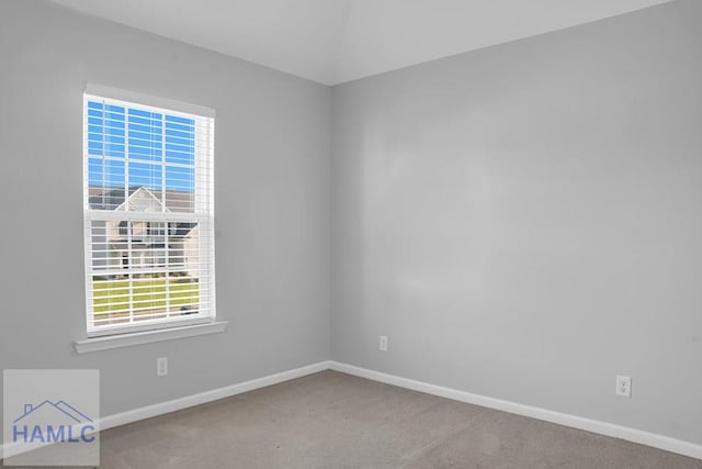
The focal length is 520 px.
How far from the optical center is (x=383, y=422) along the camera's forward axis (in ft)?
10.8

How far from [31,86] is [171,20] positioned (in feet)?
3.05

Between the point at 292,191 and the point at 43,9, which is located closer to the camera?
the point at 43,9

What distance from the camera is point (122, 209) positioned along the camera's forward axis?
322 cm

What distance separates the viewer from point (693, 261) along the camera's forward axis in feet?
9.20

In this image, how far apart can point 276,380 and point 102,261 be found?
1642mm

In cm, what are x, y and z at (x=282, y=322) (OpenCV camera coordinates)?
(-55, 70, 416)

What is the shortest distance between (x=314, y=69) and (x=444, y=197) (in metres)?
1.52

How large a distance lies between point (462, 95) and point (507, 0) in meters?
0.67

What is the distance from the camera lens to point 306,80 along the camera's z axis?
431 centimetres

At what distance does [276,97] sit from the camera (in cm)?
407

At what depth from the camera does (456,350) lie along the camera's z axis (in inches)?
147

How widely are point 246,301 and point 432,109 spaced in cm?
199

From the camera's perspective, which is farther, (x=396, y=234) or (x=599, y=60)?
(x=396, y=234)

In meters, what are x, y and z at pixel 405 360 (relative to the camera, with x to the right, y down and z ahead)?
(0.42, 0.97, 4.04)

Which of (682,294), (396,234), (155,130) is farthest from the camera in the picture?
(396,234)

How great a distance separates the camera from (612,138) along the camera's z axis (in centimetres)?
305

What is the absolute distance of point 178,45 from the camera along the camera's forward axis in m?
3.45

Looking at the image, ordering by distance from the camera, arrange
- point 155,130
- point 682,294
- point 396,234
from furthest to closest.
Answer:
point 396,234 → point 155,130 → point 682,294

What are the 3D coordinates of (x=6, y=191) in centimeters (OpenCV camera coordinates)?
(-182, -23, 275)

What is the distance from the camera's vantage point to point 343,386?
4.04 meters

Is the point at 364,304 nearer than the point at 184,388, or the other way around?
the point at 184,388

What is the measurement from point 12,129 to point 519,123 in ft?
9.74
